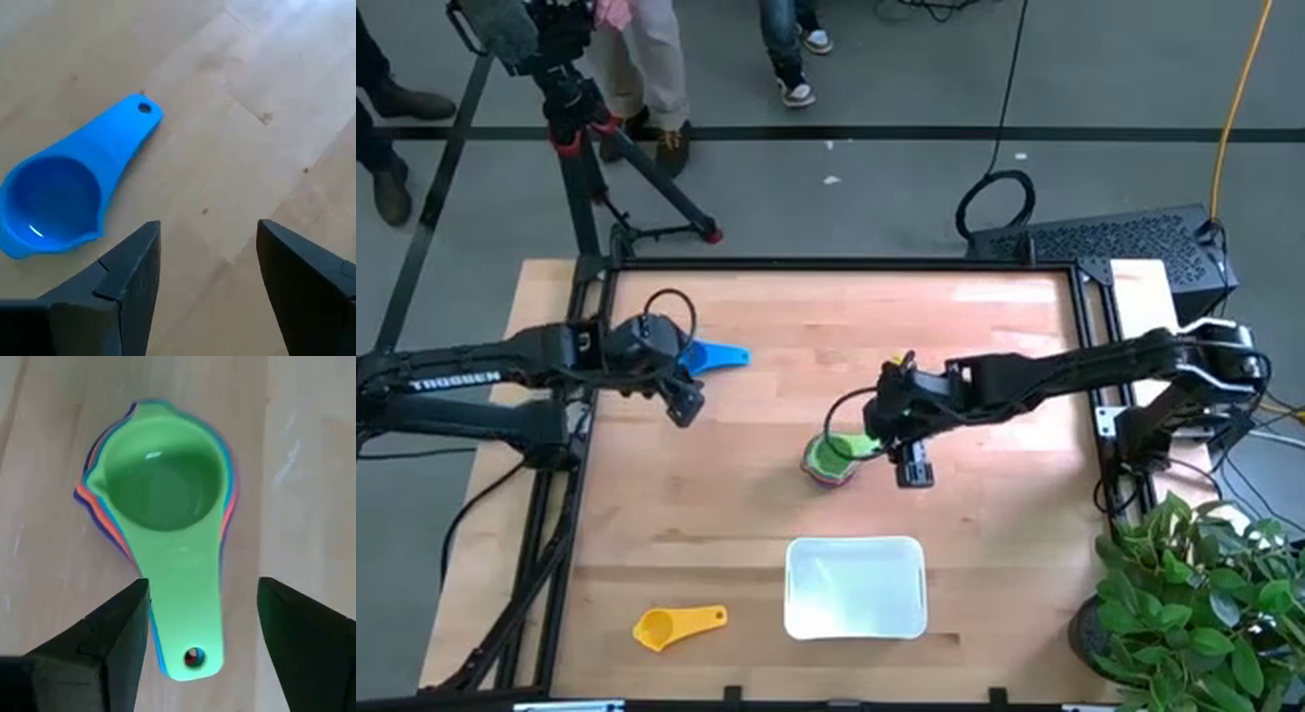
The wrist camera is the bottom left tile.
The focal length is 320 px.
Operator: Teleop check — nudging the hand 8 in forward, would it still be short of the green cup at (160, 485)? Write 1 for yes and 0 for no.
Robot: 0
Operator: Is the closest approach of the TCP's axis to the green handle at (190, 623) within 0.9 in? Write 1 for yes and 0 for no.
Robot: 0
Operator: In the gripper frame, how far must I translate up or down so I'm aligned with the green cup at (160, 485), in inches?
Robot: up by 0.8
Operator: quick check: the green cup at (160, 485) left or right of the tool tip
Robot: left
